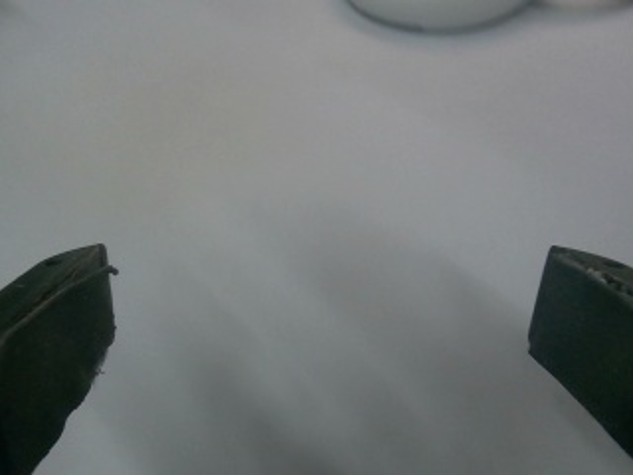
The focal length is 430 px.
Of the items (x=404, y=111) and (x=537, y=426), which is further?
(x=404, y=111)

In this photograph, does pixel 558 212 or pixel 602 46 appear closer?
pixel 558 212

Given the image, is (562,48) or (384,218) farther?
(562,48)

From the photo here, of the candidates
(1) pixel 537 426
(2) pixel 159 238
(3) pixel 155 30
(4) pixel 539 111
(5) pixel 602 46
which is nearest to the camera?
(1) pixel 537 426

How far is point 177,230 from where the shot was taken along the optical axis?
0.17m

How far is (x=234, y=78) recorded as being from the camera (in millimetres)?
231

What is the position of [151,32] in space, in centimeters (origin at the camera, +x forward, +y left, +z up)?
(26.2, 10.5, 13.0)

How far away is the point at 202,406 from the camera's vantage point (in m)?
0.13

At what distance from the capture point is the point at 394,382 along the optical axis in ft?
0.45

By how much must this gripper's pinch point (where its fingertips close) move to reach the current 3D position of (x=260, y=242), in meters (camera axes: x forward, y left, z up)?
(0.056, 0.021, 0.004)

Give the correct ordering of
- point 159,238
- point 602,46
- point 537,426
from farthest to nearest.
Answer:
point 602,46, point 159,238, point 537,426

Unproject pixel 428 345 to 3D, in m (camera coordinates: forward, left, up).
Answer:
(0.144, -0.036, -0.035)

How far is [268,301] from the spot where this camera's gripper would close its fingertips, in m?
0.05

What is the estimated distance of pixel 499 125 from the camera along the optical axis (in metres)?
0.20

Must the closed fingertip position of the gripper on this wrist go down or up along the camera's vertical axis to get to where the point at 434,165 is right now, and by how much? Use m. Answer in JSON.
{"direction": "up", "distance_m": 0.037}

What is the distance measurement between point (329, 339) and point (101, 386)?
0.08 meters

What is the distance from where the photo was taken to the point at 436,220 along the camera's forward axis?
0.17 meters

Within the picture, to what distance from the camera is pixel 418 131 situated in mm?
202

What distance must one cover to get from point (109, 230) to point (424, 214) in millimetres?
129

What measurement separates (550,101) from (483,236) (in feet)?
0.29

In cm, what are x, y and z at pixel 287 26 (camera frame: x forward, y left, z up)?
(25.9, 1.8, 12.7)

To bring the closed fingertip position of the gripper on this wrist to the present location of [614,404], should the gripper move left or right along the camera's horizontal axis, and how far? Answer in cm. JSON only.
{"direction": "right", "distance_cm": 5.1}

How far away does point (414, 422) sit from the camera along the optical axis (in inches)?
5.13

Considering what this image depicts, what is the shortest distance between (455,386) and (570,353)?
0.06 meters

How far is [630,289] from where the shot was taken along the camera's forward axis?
75mm

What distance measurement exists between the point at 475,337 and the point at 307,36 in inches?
7.56
